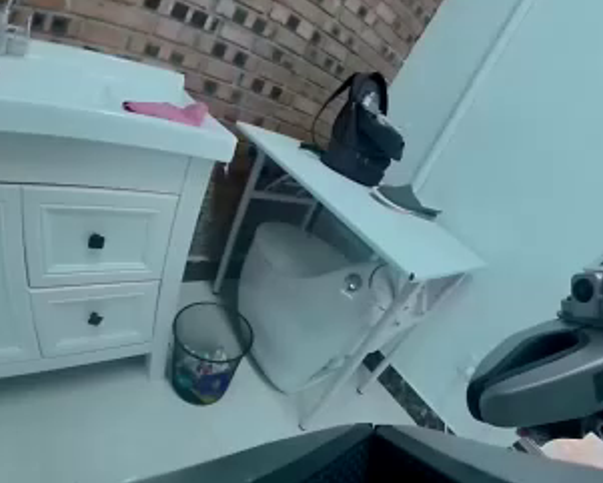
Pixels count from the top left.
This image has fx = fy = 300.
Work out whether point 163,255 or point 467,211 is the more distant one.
point 467,211
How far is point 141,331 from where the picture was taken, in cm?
about 80.1 cm
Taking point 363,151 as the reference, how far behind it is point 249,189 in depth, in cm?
about 19.6 cm
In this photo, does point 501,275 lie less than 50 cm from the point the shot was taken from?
no
